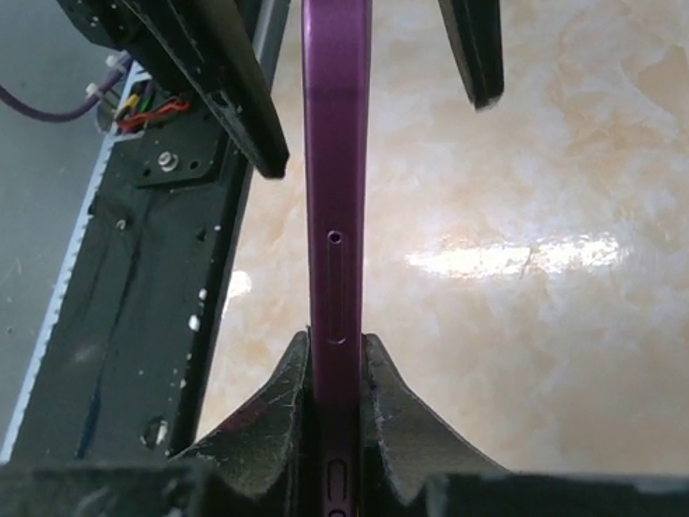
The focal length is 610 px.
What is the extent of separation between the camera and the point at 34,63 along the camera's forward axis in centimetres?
56.1

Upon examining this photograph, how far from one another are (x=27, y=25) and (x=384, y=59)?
411mm

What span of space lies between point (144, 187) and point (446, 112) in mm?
210

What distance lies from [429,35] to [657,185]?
17.3cm

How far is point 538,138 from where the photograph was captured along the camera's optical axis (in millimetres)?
317

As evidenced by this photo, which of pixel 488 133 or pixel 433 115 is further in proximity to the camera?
pixel 433 115

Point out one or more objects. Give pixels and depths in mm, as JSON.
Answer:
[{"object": "phone", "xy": [336, 135], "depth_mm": 79}]

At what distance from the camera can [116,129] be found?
0.47 m

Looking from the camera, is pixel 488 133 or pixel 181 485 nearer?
pixel 181 485

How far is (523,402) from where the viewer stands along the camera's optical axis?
0.866ft

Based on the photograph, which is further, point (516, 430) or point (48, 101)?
point (48, 101)

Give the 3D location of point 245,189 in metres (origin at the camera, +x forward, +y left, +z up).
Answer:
(0.403, 0.065, 0.045)

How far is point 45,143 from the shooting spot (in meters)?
0.50

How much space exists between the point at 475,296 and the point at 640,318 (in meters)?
0.07

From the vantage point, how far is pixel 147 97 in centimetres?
47.0

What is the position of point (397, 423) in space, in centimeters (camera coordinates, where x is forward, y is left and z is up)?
(9.0, -0.8, -2.5)

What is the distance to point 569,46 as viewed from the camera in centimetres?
33.3

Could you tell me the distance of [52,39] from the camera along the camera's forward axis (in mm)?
566
